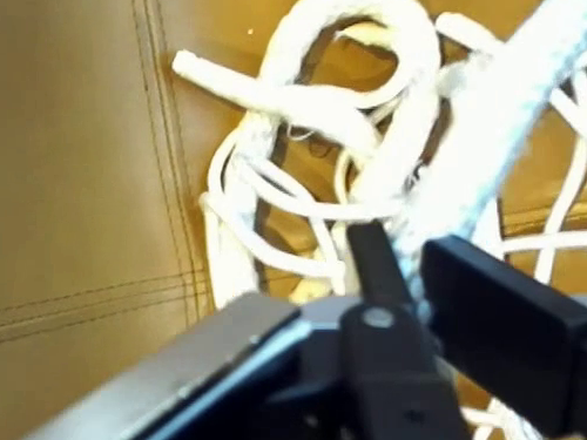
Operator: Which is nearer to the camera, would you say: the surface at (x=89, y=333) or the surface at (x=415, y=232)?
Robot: The surface at (x=415, y=232).
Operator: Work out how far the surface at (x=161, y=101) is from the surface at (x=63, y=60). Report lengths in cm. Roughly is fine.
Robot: 6 centimetres.
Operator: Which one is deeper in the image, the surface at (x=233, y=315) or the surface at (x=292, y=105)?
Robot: The surface at (x=292, y=105).
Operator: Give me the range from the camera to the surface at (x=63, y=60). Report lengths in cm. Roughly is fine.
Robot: 38 centimetres.
